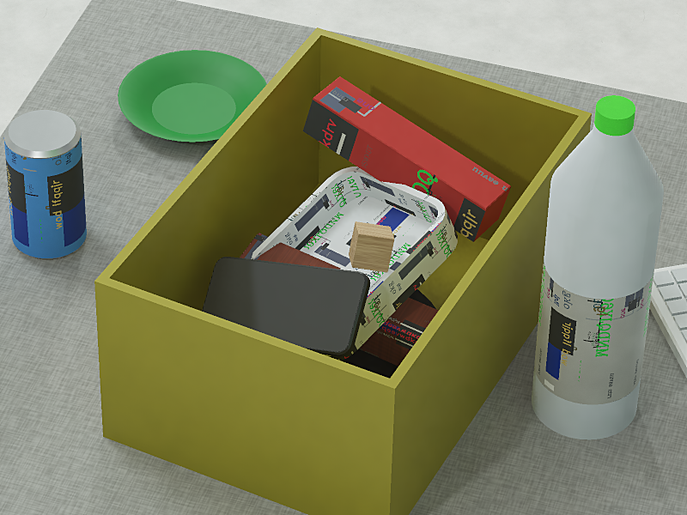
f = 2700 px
[INFO] the bottle located at (597, 280) z distance from camera: 2.1 m
[INFO] distance camera to the plate located at (189, 94): 2.6 m
[INFO] the box located at (405, 155) depth (from camera): 2.2 m
[INFO] point (52, 451) camera range: 2.2 m
[INFO] camera-to-point (229, 348) distance: 2.1 m
